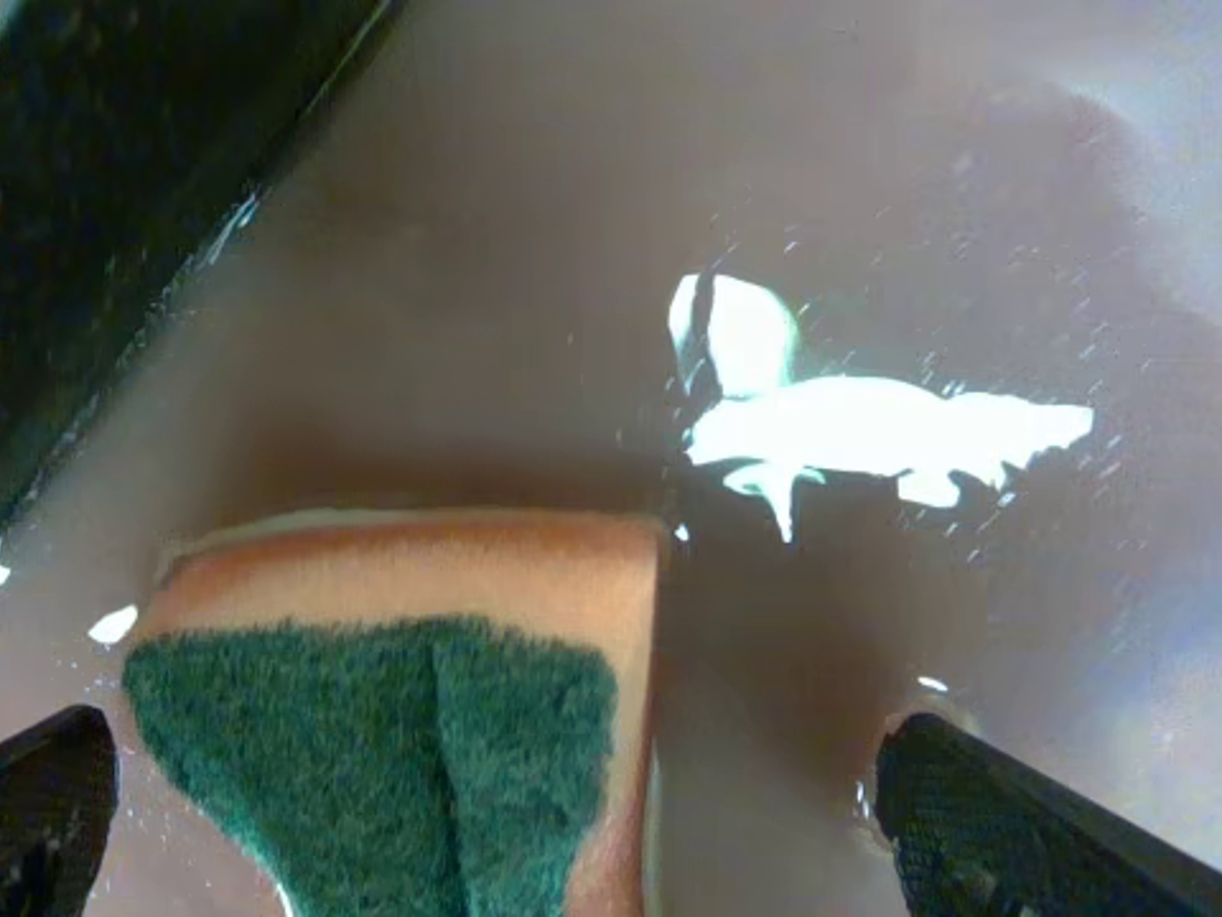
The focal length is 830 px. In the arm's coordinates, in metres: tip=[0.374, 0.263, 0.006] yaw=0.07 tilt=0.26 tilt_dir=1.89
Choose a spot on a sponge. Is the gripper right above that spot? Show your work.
Sponge: pixel (388, 661)
Spot straight below the gripper: (493, 753)
Error right in the picture: about -0.008 m
Error up in the picture: about 0.020 m
Picture right, in the arm's axes = (cos(yaw), sin(yaw)) = (cos(0.07), sin(0.07)) = (0.998, 0.070)
Picture up, in the arm's axes = (-sin(yaw), cos(yaw)) = (-0.070, 0.998)
Move = error right * picture right + error up * picture up = -0.008 * (0.998, 0.070) + 0.020 * (-0.070, 0.998) = (-0.009, 0.019) m
Target = tip + move = (0.374, 0.263) + (-0.009, 0.019) = (0.365, 0.282) m
Length of the move = sqrt((-0.009)^2 + 0.019^2) = 0.021 m
Lined up (within 0.02 m)? 0.021 >= 0.02, so no
